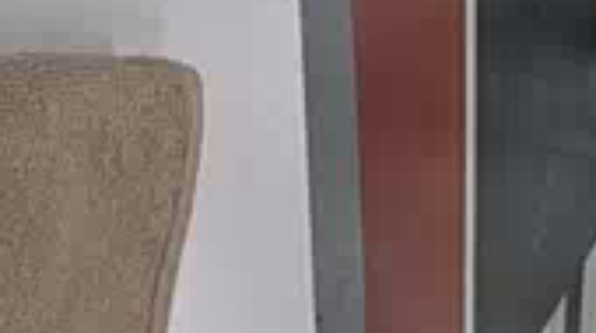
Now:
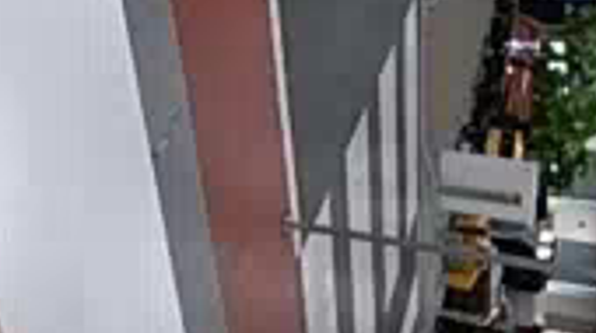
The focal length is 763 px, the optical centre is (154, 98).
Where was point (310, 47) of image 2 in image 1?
[506, 219]
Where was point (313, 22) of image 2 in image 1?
[513, 193]
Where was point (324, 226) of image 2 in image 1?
out of view
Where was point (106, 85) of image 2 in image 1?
[277, 316]
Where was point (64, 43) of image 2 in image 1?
[236, 271]
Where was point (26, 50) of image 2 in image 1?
[192, 279]
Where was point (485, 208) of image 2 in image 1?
out of view
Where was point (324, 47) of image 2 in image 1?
[522, 221]
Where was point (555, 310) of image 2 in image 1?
out of view
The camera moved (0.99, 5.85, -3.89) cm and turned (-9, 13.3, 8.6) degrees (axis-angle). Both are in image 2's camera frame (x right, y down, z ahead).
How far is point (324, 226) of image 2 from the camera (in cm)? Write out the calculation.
In image 1: out of view, so can't triangulate
Estimated depth: about 425.0 cm
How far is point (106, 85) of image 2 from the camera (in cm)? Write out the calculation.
In image 1: (277, 316)
Lens distortion: small
Corrected for the turn = (277, 316) rotated by (9, -13.3, -8.6) degrees = (119, 182)
Shift in y = 182 - 85 = 97 px
Pixels from centre = 182 - 98 = 84 px
Depth = (focal length * move down - pixels from centre * move ahead) / shift = (763 * 5.85 - 84 * (-3.89)) / 97 = (4463.55 - (-326.76)) / 97 = 4790.31 / 97 = 49.4 cm
